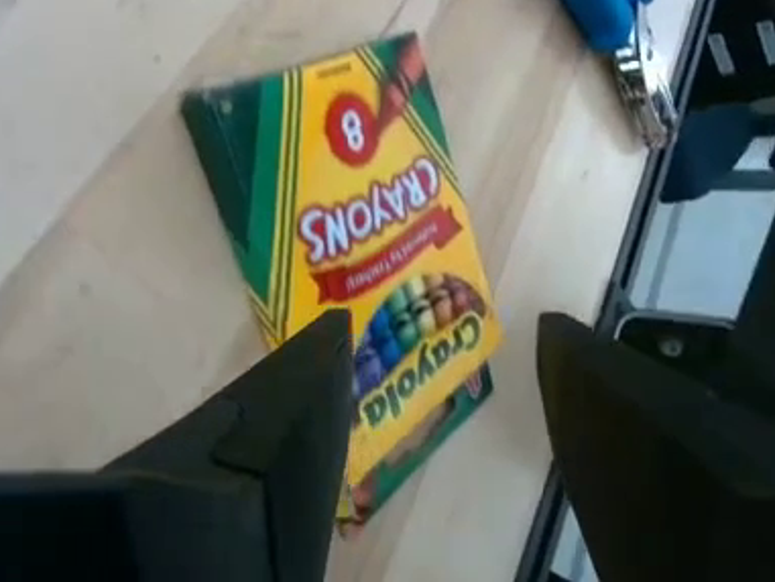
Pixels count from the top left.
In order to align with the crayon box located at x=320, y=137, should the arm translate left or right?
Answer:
left
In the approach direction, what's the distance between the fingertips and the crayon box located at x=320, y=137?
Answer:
about 2.2 in
